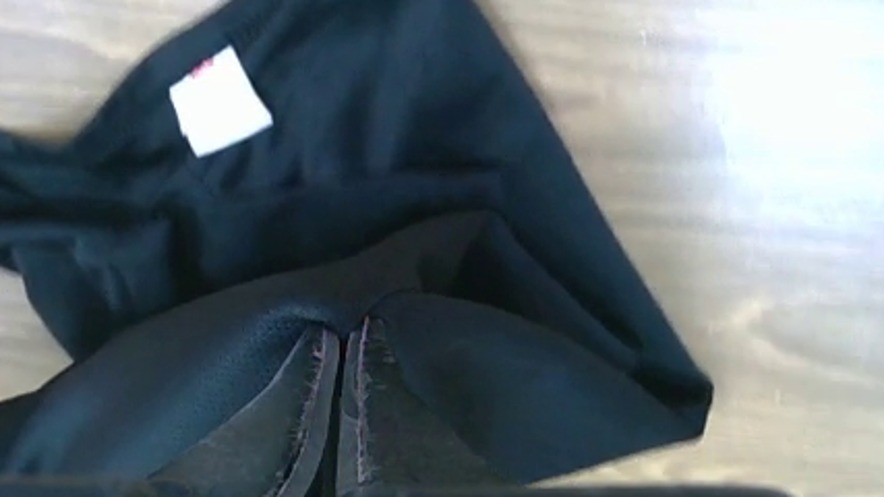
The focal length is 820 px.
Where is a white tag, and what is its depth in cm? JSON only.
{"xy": [222, 108], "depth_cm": 26.4}
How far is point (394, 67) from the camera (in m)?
0.240
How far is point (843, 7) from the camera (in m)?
0.206
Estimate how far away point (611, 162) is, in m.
0.242
